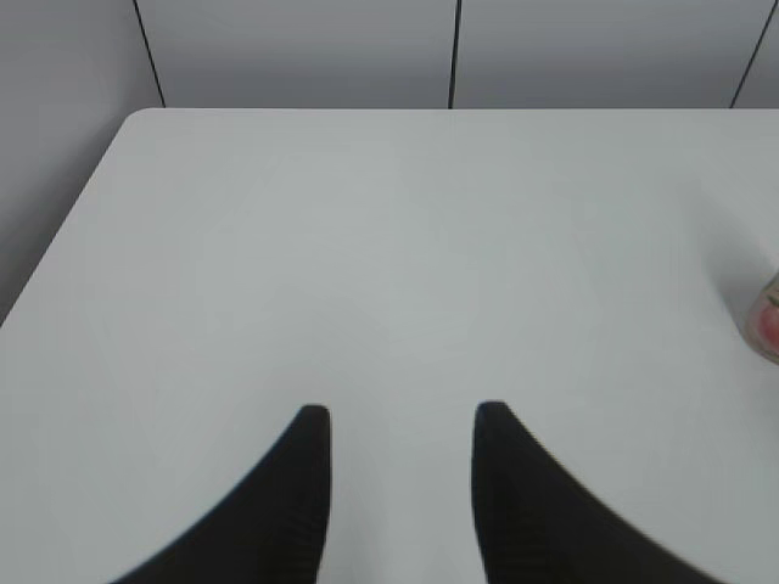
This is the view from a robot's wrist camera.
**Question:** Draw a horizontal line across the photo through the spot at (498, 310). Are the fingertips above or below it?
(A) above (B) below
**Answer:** B

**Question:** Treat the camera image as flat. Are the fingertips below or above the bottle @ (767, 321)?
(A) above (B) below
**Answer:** B

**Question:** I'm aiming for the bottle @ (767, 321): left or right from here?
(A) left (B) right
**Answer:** B

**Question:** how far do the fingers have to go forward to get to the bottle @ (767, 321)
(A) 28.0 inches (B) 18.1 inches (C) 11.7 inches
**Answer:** C

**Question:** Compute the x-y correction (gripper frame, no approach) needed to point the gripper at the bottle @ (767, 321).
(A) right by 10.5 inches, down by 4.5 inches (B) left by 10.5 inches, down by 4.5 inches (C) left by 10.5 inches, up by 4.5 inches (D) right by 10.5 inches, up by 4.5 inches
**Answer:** A

